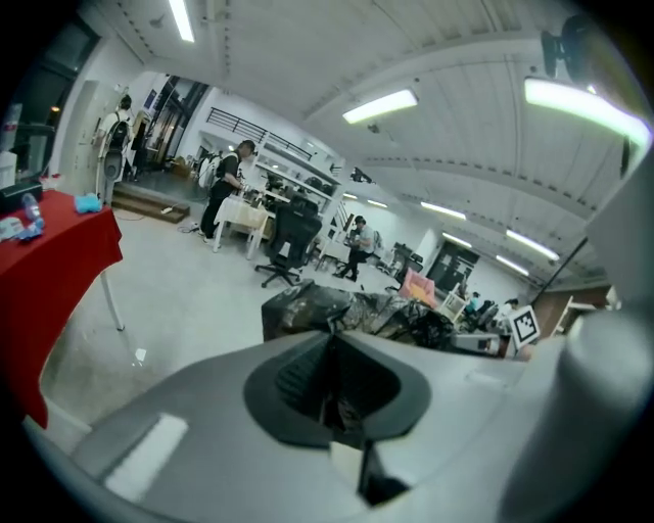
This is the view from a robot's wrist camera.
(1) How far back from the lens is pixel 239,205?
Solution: 1.79 m
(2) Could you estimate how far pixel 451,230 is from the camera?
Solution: 4.69 m
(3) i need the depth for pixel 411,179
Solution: 3.56 m
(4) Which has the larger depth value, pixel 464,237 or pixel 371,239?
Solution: Pixel 464,237
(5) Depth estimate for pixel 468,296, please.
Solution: 3.26 m
